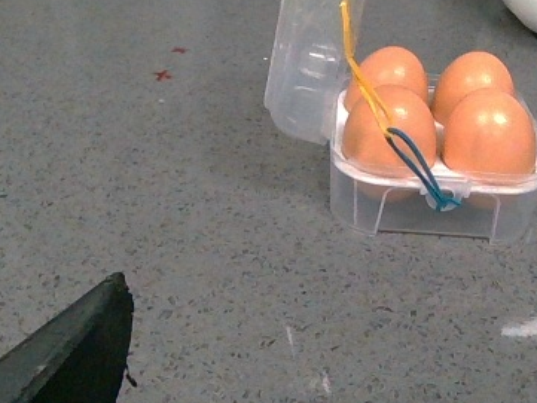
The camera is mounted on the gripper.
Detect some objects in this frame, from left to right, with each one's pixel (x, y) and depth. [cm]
- brown egg: [363, 142], 25.8 cm
- brown egg: [394, 64], 29.1 cm
- brown egg: [473, 70], 29.4 cm
- brown egg: [488, 133], 25.1 cm

